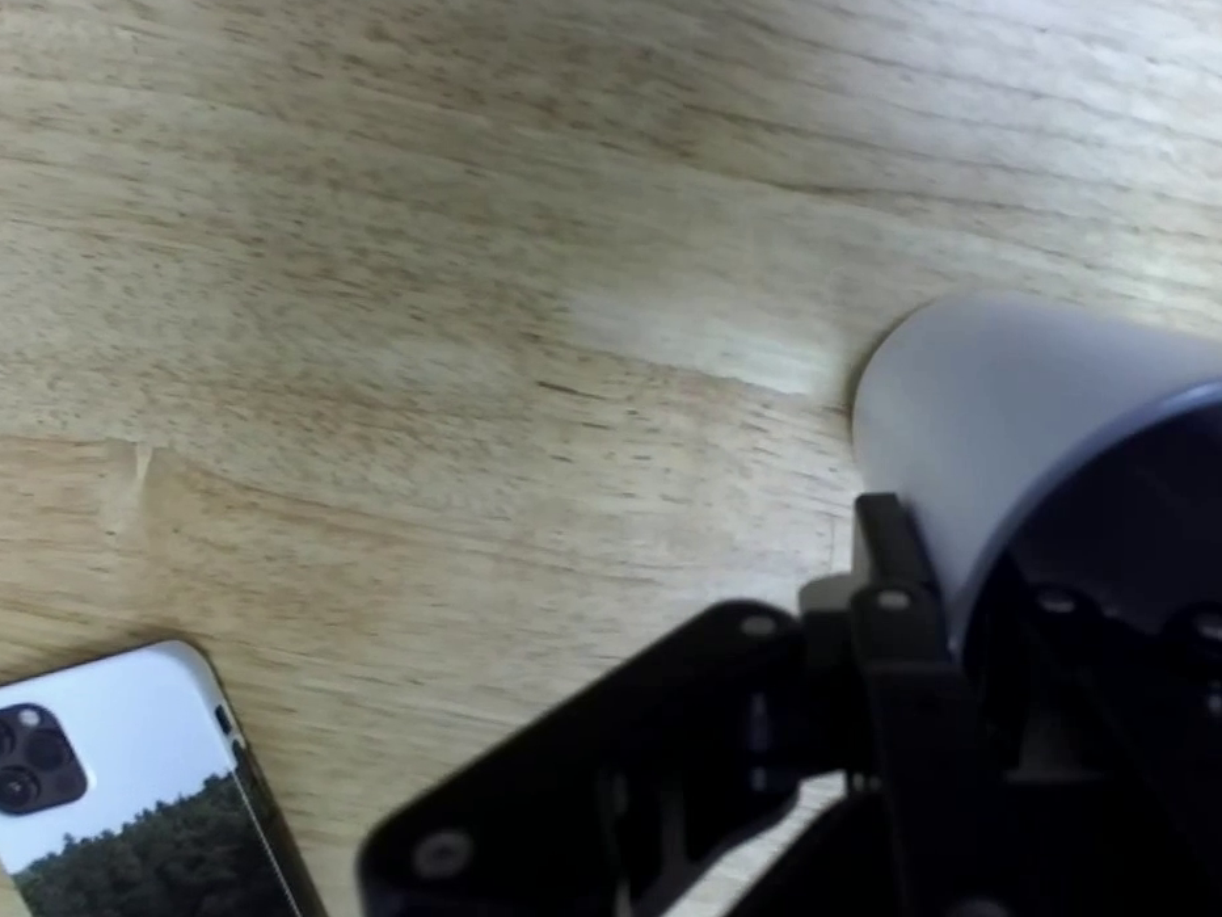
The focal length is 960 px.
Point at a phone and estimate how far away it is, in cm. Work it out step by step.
Position in the image: (96, 754)
Endpoints: (6, 870), (250, 756)
Apparent span = √((250 - 6)² + (870 - 756)²) = 269 px
Real span ≈ 7.6 cm
Depth = focal length · real span / apparent span = 960 · 7.6 / 269 = 27.1 cm
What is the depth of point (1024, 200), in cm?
24.7
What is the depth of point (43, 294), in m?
0.244
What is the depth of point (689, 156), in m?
0.241
